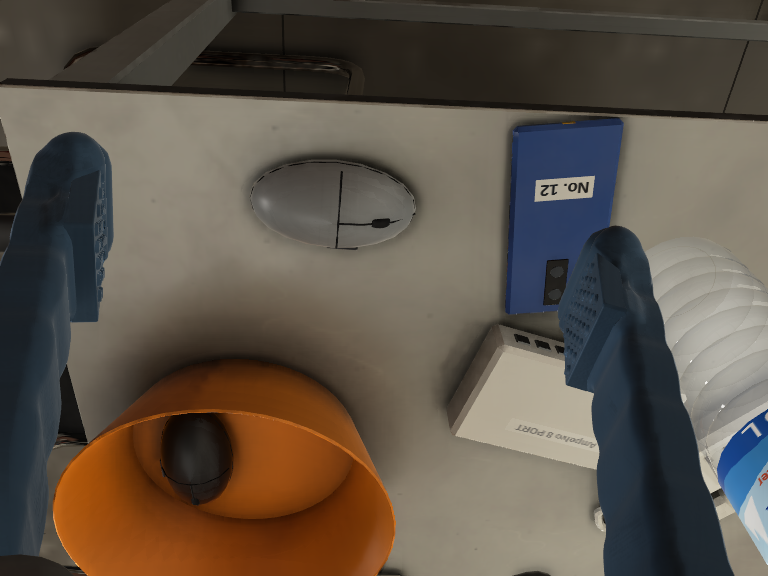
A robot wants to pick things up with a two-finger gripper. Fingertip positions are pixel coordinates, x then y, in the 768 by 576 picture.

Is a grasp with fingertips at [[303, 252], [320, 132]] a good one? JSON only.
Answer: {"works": true}

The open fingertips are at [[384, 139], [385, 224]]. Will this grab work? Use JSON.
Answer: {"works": false, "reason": "finger_hits_object"}

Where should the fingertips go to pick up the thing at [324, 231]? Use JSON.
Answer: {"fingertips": [[315, 251], [348, 139]]}

